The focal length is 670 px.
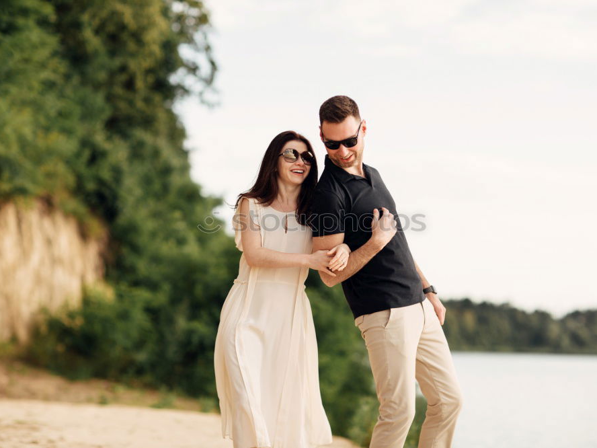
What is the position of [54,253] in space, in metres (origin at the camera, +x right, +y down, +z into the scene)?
(-5.82, 0.71, 15.98)

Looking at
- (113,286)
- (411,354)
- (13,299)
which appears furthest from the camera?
(113,286)

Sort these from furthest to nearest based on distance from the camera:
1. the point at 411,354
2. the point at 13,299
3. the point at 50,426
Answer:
1. the point at 13,299
2. the point at 50,426
3. the point at 411,354

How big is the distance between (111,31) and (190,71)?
3.68 meters

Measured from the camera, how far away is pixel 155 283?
17313 millimetres

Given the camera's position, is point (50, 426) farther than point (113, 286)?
No

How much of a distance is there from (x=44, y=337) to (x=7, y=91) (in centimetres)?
528

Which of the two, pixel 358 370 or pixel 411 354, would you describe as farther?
pixel 358 370

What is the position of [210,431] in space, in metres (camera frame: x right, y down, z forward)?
(-1.18, 2.76, 8.89)

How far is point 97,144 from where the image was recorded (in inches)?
700

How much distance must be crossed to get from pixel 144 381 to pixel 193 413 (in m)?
4.94

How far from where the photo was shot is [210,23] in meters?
21.2

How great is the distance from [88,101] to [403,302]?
15761 mm

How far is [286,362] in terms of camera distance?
13.5ft

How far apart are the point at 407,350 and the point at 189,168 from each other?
19.6 m

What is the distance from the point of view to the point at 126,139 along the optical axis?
20.2 metres

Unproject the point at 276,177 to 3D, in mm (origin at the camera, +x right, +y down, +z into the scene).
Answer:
(-138, -293, 4234)

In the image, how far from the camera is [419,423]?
969 cm

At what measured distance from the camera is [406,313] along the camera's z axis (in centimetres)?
391

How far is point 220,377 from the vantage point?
4159mm

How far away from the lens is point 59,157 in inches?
619

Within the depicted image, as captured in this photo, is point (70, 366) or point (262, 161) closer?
point (262, 161)

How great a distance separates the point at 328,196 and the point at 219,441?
508cm
